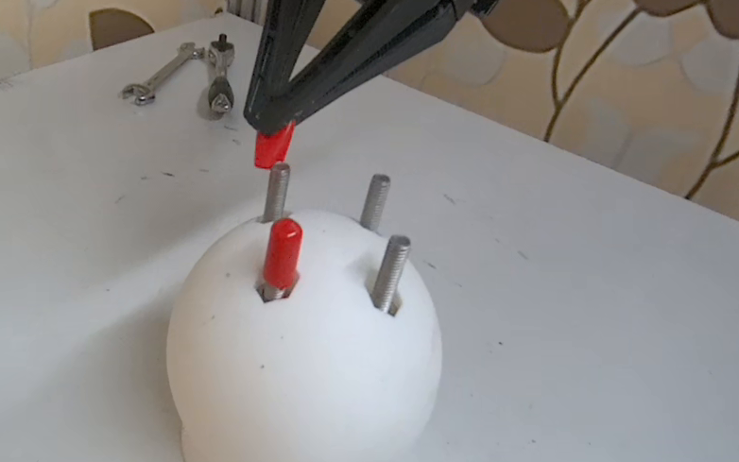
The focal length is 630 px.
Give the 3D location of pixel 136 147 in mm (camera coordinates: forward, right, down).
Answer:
(504, -193, -65)

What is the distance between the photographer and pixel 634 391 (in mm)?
416

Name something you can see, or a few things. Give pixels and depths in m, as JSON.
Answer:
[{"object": "white dome", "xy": [304, 387], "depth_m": 0.217}, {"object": "tilted red screw protection sleeve", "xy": [271, 146], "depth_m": 0.276}]

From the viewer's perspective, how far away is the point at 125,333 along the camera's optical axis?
33.9 centimetres

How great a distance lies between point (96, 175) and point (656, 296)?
0.411 meters

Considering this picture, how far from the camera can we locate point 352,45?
0.261 metres

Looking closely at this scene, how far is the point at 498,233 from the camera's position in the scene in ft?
1.725

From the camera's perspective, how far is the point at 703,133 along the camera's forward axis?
27.10 inches

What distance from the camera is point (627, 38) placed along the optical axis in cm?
69.2

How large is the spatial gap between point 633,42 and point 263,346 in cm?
57.5

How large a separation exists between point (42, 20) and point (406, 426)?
552mm

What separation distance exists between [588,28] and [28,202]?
54.5 centimetres

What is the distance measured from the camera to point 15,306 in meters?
0.331

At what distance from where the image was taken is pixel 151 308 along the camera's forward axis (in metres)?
0.362

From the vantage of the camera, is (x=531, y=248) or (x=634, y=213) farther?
(x=634, y=213)

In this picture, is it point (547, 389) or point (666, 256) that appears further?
point (666, 256)

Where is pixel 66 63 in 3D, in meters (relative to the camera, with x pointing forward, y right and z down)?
(0.598, -0.300, -0.157)

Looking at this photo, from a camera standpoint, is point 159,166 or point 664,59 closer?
point 159,166
